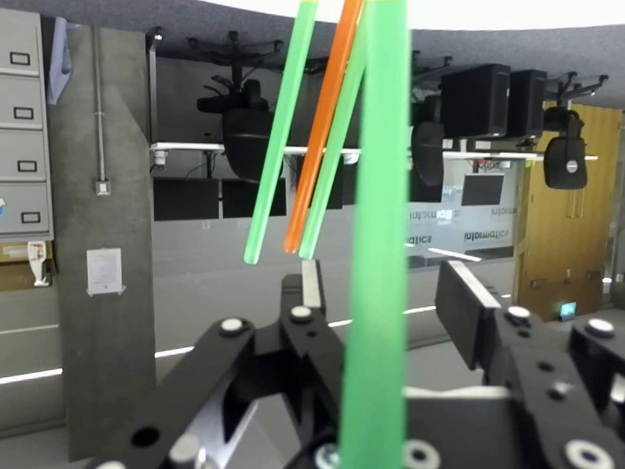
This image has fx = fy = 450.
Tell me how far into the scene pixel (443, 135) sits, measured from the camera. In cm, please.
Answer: 382.9 cm
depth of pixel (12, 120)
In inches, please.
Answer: 96.0 in
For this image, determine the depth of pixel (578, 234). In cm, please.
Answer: 549.6 cm
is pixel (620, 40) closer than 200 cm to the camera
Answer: No
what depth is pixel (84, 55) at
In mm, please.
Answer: 2595 mm
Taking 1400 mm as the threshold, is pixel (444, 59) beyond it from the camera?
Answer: Yes
